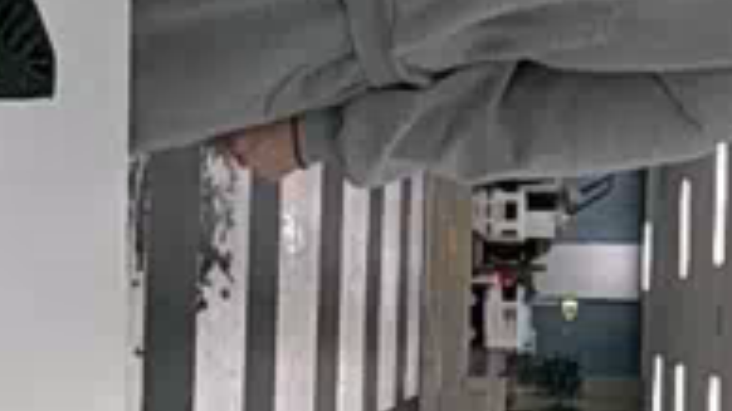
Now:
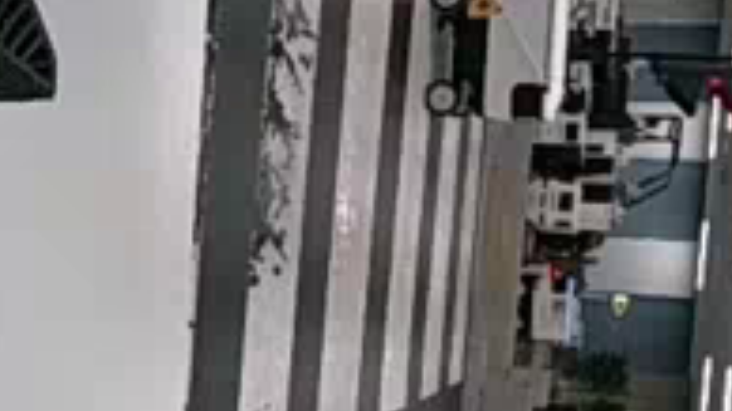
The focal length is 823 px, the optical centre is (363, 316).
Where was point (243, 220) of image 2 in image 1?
[188, 245]
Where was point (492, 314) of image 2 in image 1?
[444, 328]
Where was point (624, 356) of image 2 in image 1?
[577, 360]
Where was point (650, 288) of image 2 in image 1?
[598, 292]
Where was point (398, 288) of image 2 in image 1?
[349, 305]
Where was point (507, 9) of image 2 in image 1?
hidden
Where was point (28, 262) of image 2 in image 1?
out of view
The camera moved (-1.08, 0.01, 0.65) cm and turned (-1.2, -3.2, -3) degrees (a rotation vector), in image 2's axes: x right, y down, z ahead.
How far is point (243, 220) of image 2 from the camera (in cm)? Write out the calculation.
Match in image 1: (188, 245)
Lens distortion: small
Corrected for the turn = (188, 245) rotated by (1.2, 3.2, 3) degrees = (240, 221)
Shift in x = 240 - 243 = -3 px, too small to triangulate
Depth by eye ~ 243.3 cm
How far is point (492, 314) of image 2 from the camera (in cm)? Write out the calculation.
Match in image 1: (444, 328)
Lens distortion: small
Corrected for the turn = (444, 328) rotated by (1.2, 3.2, 3) degrees = (490, 316)
Shift in x = 490 - 492 = -2 px, too small to triangulate
Depth by eye ~ 721.4 cm
